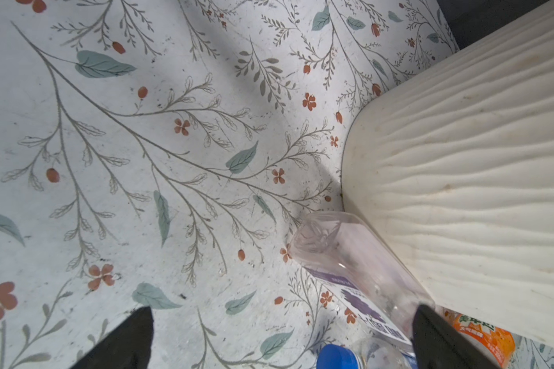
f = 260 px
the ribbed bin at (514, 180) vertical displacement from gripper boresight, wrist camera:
up by 21 millimetres
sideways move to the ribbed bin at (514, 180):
right by 126 millimetres
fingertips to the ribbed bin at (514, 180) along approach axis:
61 millimetres
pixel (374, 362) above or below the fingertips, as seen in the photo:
below
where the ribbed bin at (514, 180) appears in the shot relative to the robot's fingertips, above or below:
above
